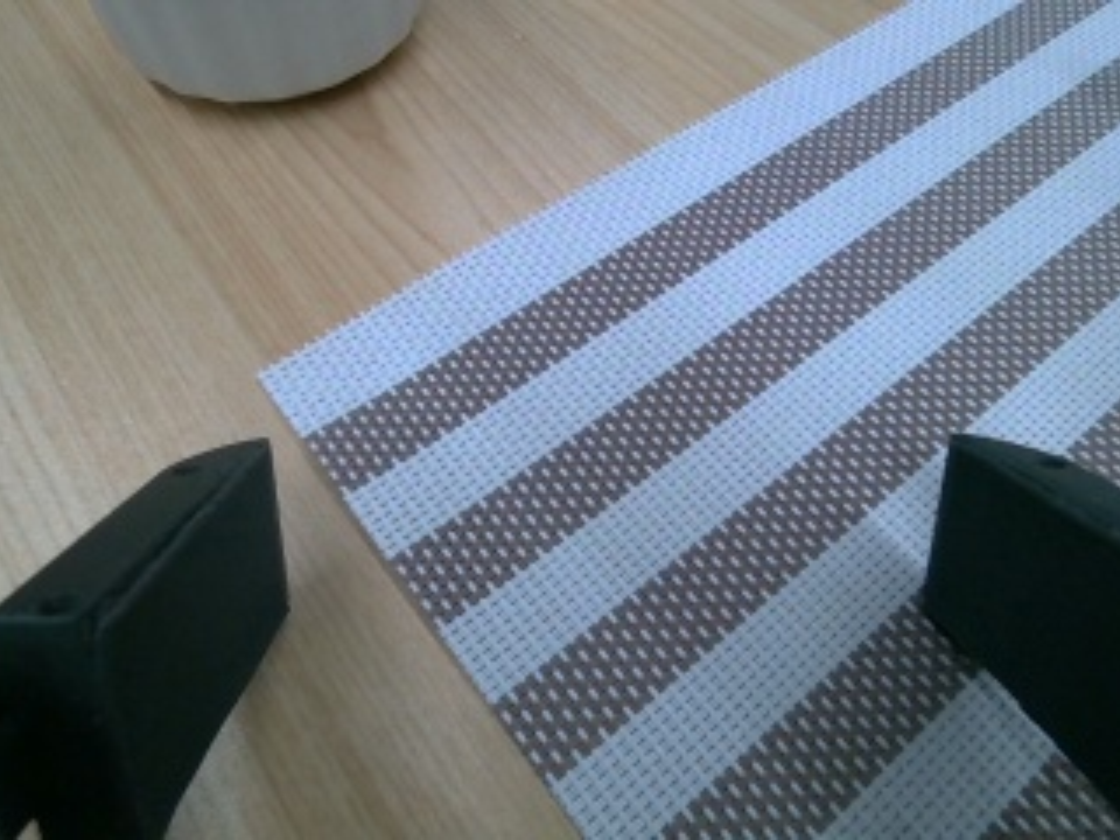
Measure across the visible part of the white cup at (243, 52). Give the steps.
Physical size: about 4.7 cm
Endpoints: (120, 52), (390, 52)
Size in pixels = 390 - 120 = 270 px
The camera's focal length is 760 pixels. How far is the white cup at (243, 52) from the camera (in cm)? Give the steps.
Depth = focal length * physical size / size in pixels = 760 * 4.7 / 270 = 13.2 cm
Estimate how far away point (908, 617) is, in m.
0.098
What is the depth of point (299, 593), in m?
0.099
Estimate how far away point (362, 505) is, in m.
0.104
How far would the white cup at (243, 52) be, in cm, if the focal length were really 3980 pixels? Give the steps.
Depth = focal length * physical size / size in pixels = 3980 * 4.7 / 270 = 69.3 cm
